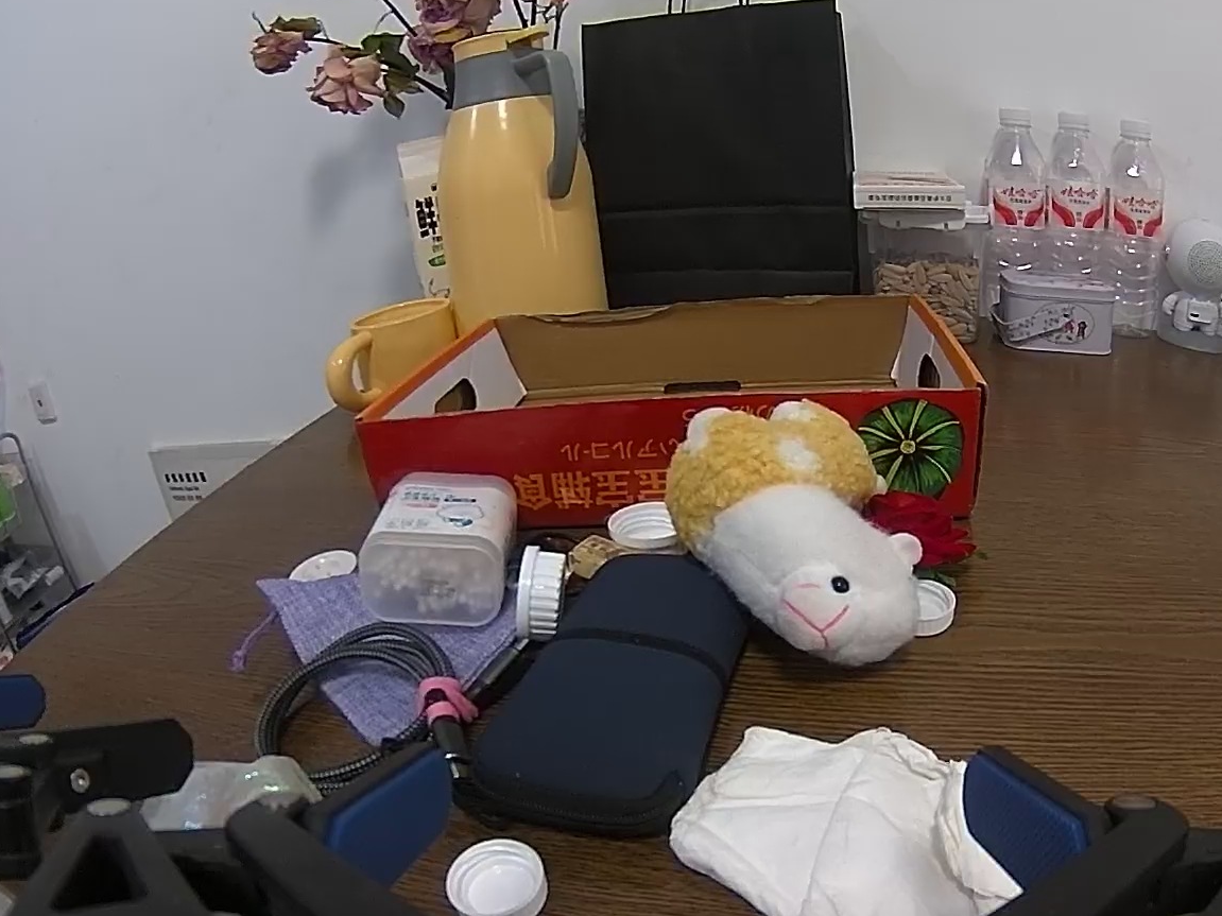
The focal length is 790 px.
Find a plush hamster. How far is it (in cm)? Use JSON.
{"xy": [762, 496], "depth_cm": 28.9}
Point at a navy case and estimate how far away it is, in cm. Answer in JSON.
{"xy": [598, 745], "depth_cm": 24.1}
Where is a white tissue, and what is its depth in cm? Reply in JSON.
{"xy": [845, 841], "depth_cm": 21.7}
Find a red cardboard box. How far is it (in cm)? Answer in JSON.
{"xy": [580, 410], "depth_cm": 37.5}
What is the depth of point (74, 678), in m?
0.326
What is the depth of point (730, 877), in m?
0.213
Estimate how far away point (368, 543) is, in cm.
31.4
